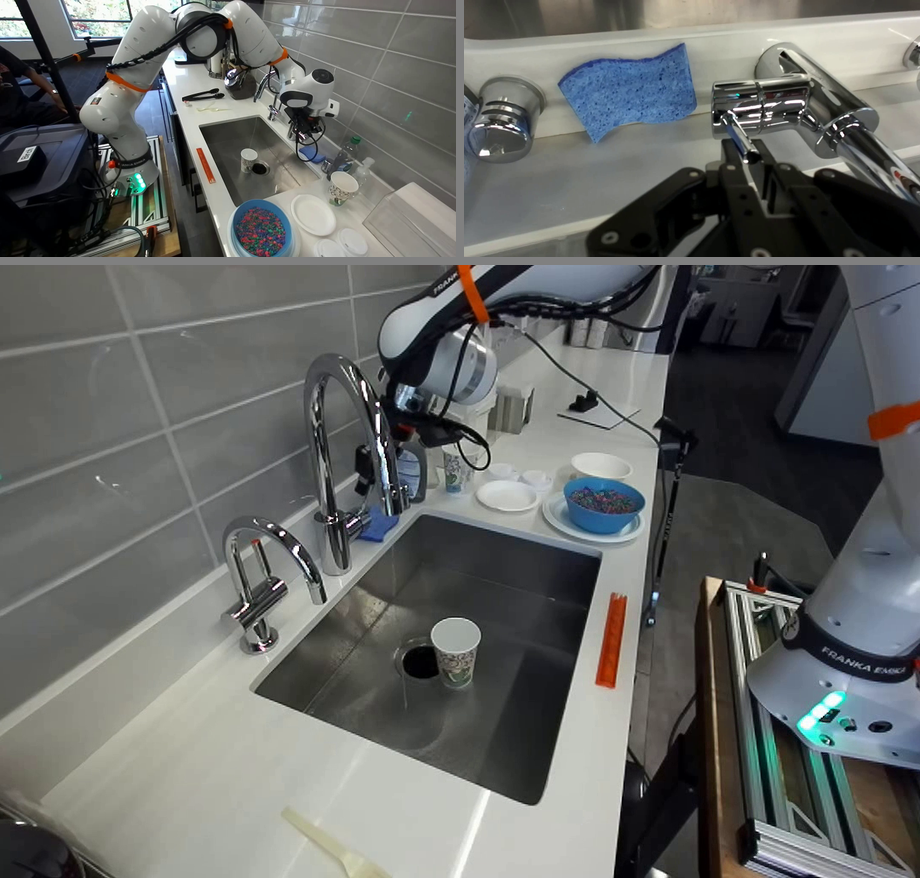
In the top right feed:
Okay, and how long is the chrome knob at (503, 117)? Measure in mm. Digits only. Answer: 69
